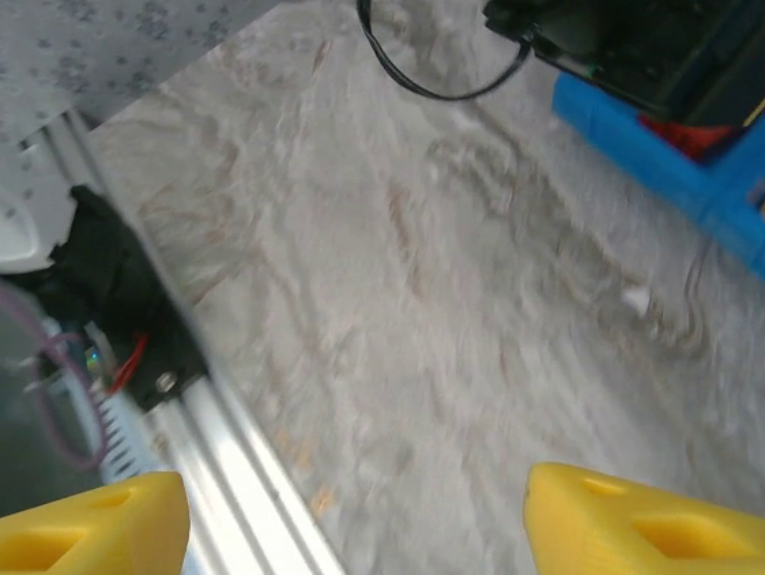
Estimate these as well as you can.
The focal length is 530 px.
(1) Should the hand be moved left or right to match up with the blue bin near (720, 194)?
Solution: Right
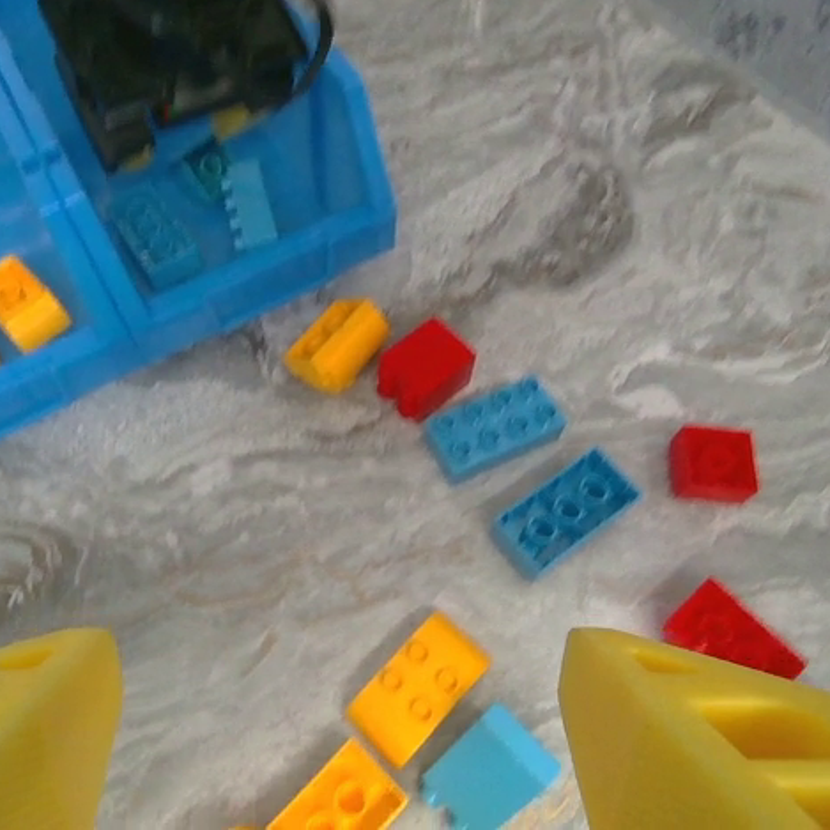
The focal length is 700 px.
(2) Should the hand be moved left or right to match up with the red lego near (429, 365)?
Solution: Right
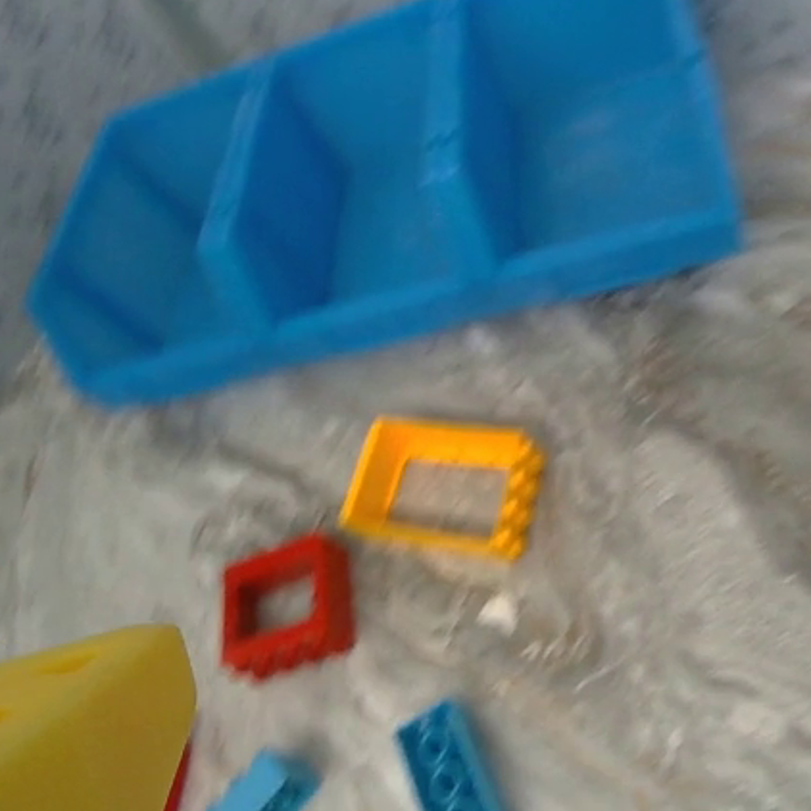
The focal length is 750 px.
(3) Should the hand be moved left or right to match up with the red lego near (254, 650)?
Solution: Left
